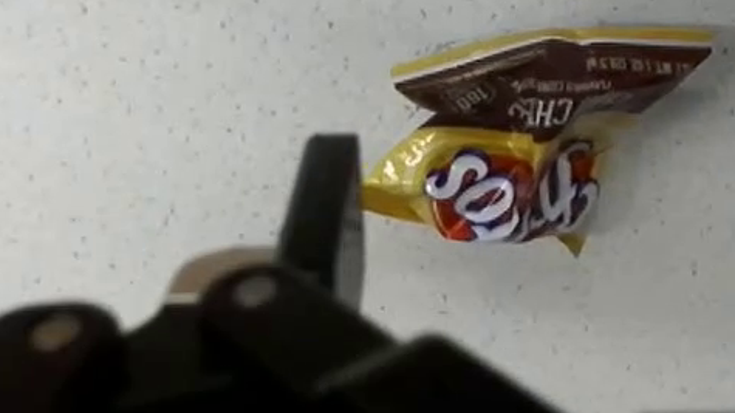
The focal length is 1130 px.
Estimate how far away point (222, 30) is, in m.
0.48
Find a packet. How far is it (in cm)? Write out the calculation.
Position in the image: (536, 93)
Opposite edges: (522, 240), (547, 31)
Size in pixels = √((547 − 522)² + (240 − 31)²) = 210 px
Real size ≈ 8.4 cm
Distance from the camera = focal length × real size / size in pixels = 1130 × 8.4 / 210 = 45.2 cm
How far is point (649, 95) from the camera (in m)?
0.44
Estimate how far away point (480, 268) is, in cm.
52.3
